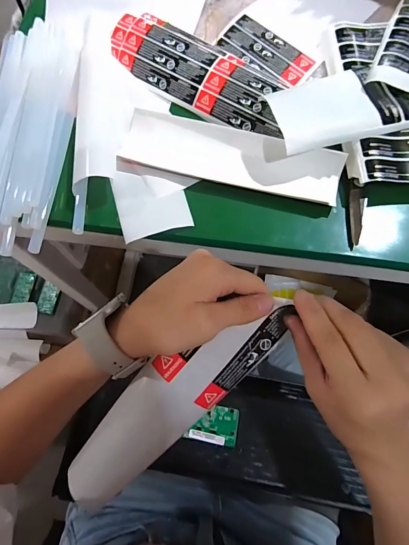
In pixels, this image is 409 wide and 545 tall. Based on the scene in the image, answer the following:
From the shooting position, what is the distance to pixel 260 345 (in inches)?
10.69

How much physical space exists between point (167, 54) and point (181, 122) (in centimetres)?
8.6

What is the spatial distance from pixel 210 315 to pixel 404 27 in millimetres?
444

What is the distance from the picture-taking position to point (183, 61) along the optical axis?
1.350 feet

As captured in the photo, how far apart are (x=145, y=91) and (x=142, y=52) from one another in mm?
50

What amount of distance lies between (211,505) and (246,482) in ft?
0.189

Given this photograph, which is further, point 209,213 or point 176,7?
point 176,7

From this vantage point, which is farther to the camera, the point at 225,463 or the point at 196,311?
the point at 225,463

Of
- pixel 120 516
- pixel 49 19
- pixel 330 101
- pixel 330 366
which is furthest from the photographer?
pixel 49 19

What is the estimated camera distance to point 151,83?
1.398ft

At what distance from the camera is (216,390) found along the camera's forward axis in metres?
0.271

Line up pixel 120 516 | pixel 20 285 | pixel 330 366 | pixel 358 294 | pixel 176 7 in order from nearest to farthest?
1. pixel 330 366
2. pixel 120 516
3. pixel 176 7
4. pixel 20 285
5. pixel 358 294

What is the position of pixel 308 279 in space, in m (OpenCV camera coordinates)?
(0.332, 0.022, 1.074)

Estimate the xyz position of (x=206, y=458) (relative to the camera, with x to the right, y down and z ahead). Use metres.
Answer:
(0.003, 0.251, 0.454)

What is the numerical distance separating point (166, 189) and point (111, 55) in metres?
0.199

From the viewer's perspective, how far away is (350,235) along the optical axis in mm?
356

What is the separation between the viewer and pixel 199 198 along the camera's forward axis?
378 millimetres

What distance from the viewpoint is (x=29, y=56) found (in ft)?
1.411

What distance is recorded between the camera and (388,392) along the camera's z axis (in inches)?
8.42

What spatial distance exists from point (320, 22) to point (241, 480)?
61.6 cm

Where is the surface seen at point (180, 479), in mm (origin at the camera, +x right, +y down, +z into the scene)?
(-31, 265, 433)

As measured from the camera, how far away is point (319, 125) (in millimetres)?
355

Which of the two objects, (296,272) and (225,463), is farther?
(296,272)
